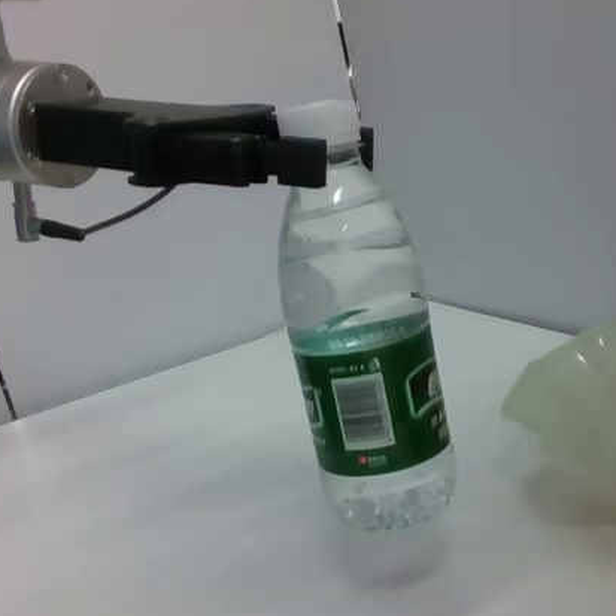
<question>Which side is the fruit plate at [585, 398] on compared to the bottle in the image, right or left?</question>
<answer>Right.</answer>
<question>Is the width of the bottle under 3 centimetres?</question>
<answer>No.</answer>
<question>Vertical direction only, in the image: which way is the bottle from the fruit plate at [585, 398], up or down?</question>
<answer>Up.</answer>
